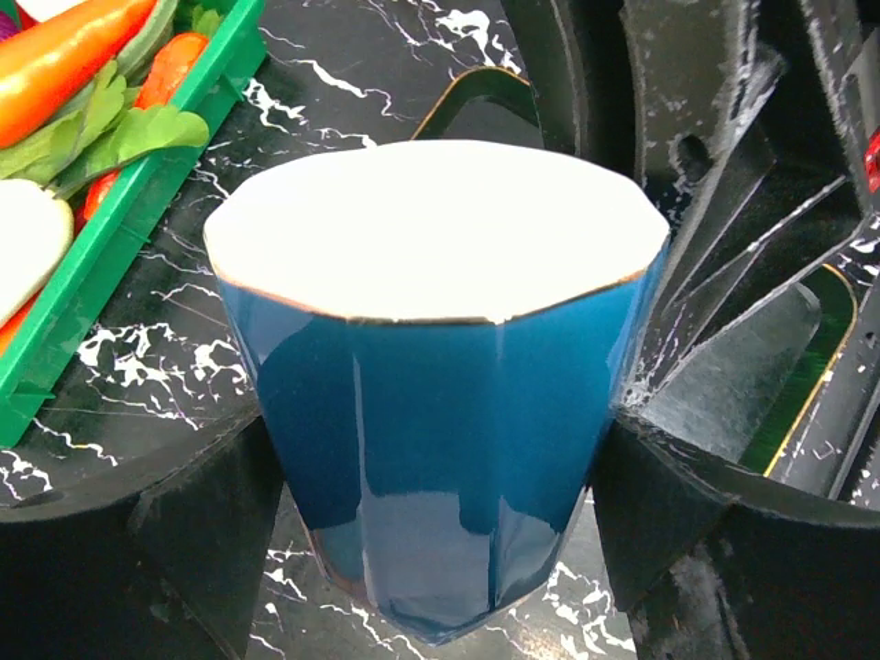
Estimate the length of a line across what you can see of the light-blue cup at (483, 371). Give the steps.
True span: about 11.0 cm
Endpoints: (403, 143), (552, 569)
Span in pixels = sqrt((552 - 403)^2 + (569 - 143)^2) = 451 px
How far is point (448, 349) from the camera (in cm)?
7.6
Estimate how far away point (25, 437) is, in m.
0.368
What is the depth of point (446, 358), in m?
0.077
